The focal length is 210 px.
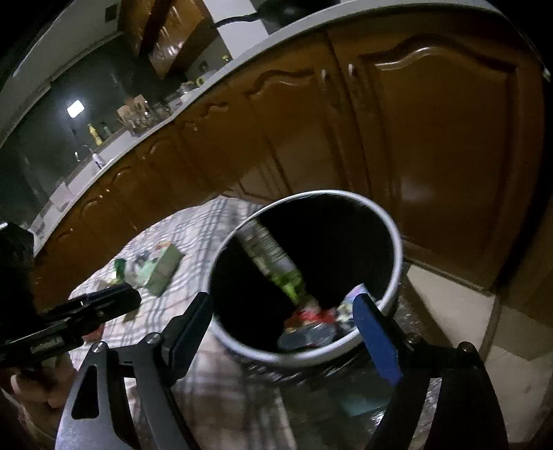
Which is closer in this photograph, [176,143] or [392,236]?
[392,236]

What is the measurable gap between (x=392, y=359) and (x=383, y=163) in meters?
0.515

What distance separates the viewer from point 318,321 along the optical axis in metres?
0.227

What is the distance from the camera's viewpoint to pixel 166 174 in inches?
53.40

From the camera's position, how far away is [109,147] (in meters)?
1.305

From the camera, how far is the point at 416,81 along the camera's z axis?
259 mm

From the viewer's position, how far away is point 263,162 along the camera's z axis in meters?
0.869

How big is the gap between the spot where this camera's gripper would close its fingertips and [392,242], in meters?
0.109

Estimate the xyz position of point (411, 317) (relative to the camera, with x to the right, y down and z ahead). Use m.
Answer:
(0.274, 0.168, 0.366)

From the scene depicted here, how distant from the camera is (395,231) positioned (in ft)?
0.558

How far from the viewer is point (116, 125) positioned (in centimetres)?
129.7

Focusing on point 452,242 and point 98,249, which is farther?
point 98,249

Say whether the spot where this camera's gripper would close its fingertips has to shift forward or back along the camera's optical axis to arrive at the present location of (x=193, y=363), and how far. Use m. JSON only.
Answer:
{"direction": "forward", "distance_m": 0.040}

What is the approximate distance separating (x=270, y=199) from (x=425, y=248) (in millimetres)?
761

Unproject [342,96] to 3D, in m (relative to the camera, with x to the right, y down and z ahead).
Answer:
(0.144, -0.331, 0.405)

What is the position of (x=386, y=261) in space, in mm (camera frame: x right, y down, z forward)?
(101, 23, 186)

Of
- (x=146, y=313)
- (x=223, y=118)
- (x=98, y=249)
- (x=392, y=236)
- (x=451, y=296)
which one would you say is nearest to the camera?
(x=392, y=236)

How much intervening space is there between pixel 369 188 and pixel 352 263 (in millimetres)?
381

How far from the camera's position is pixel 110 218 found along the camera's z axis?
3.835 ft

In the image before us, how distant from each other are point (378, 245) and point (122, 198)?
5.271 feet

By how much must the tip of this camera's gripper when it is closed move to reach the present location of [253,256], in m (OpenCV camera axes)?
(-0.035, -0.014, 0.131)

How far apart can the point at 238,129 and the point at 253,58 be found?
0.369 m

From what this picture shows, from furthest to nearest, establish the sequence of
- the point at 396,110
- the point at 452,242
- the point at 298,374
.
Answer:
the point at 452,242 → the point at 396,110 → the point at 298,374

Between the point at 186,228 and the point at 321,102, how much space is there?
17.35 inches

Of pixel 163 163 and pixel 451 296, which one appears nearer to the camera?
pixel 451 296

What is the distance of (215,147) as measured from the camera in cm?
108.5

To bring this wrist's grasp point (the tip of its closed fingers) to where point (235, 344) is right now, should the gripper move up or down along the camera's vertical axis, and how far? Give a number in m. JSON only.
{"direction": "down", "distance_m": 0.047}
